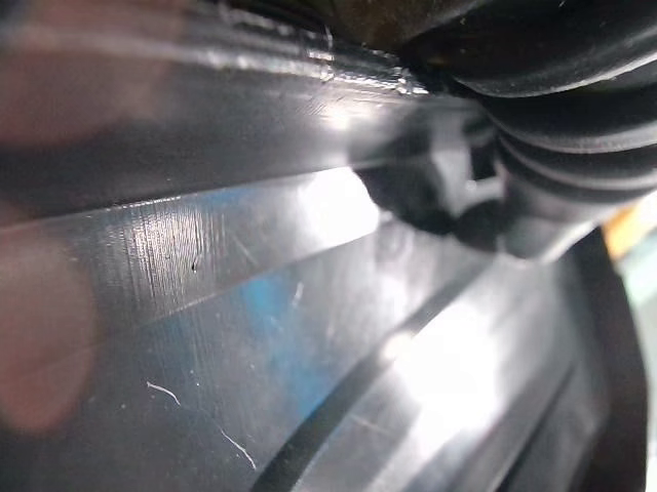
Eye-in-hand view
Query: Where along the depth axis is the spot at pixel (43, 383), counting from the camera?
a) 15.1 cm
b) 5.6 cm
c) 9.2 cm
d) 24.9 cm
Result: c
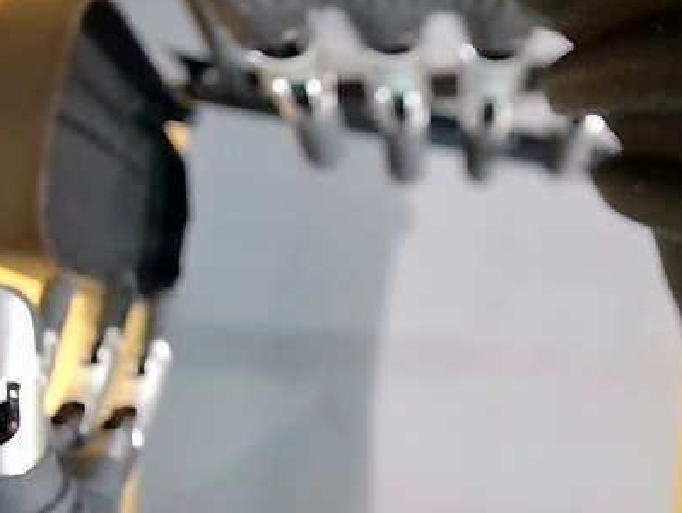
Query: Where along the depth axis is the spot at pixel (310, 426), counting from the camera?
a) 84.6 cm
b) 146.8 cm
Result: a
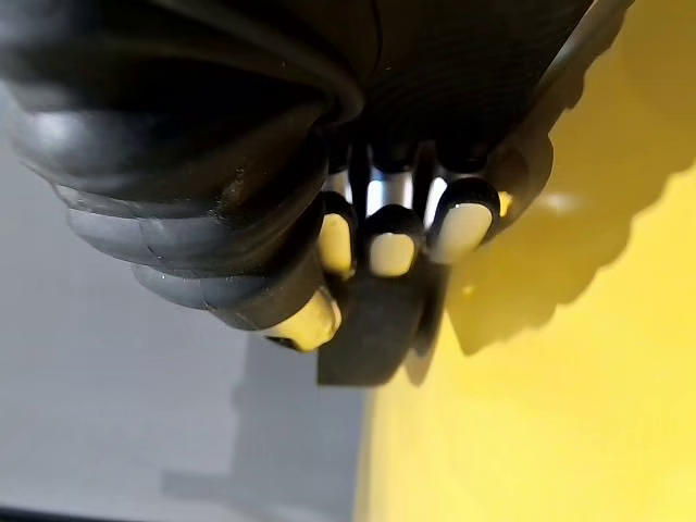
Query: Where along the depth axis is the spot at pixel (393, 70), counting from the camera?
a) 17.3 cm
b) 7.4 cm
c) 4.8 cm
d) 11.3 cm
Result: b
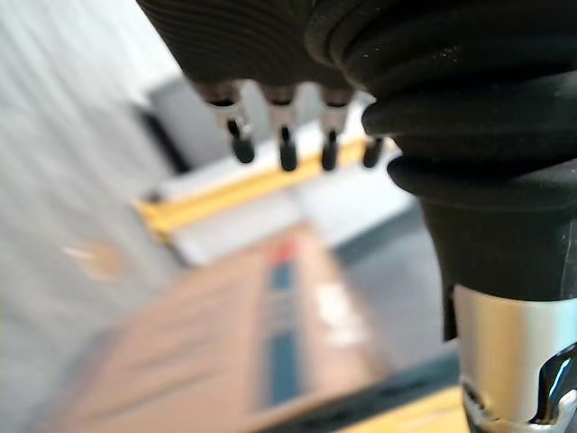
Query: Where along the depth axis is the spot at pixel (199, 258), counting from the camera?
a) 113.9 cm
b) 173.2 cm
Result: a
